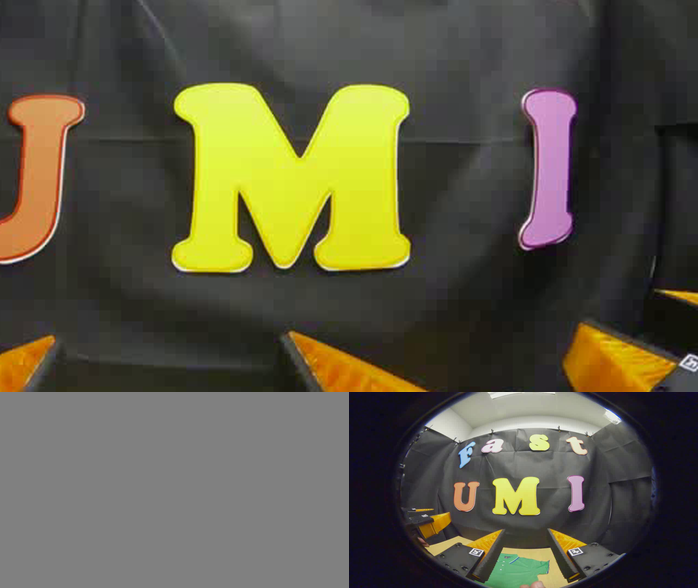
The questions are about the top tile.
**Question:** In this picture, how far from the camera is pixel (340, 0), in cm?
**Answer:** approx. 64.1 cm

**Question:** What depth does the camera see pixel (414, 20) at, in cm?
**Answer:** approx. 67.9 cm

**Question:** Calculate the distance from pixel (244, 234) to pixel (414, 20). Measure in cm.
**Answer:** approx. 48.1 cm

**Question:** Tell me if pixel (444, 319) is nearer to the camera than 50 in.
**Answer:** yep

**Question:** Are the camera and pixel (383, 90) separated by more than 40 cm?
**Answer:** yep

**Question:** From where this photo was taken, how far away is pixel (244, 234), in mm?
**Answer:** approx. 582 mm

